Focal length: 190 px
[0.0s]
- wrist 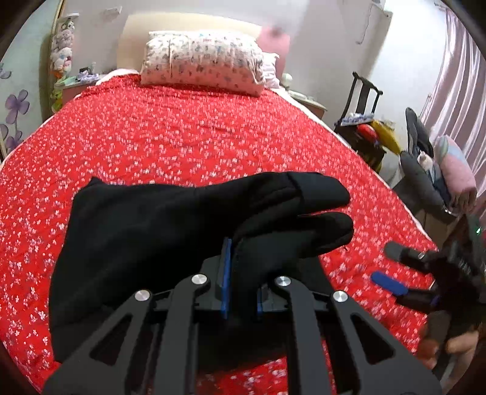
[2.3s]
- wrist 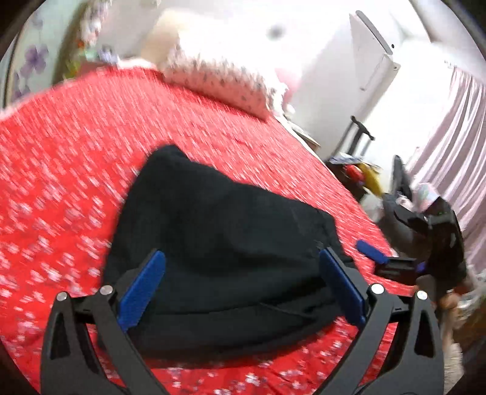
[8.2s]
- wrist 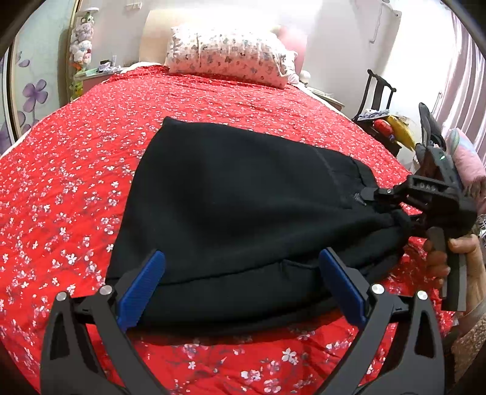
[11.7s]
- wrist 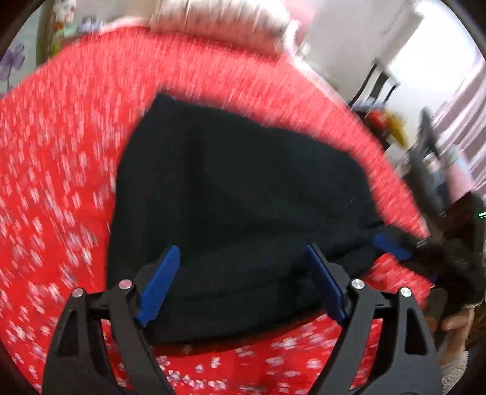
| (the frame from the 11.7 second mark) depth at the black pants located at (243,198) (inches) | 6 |
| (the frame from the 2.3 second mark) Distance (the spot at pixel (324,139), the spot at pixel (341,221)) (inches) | 73 |
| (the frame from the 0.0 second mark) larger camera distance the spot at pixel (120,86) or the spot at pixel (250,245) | spot at pixel (120,86) |
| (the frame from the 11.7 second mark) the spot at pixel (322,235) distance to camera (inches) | 6 |
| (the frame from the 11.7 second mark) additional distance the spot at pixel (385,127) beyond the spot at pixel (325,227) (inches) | 36 |
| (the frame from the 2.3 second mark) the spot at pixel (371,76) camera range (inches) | 63 |
